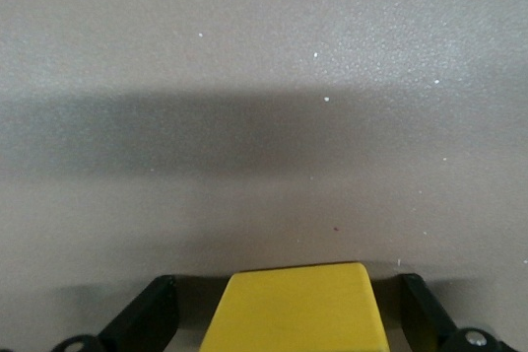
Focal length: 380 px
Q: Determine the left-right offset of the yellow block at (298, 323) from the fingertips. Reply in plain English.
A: For the yellow block at (298, 323): 0.006 m to the right.
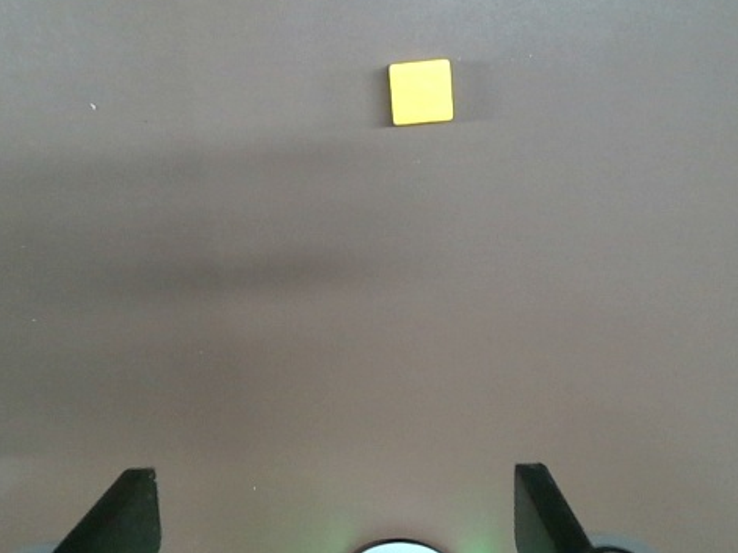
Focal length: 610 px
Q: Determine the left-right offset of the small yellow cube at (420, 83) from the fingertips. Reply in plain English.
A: For the small yellow cube at (420, 83): 0.051 m to the right.
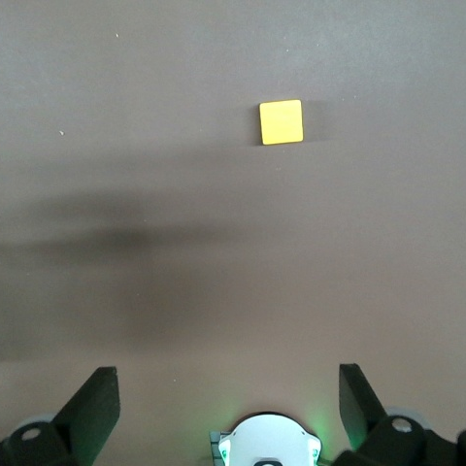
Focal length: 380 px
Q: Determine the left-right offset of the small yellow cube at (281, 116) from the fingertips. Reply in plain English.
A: For the small yellow cube at (281, 116): 0.048 m to the right.
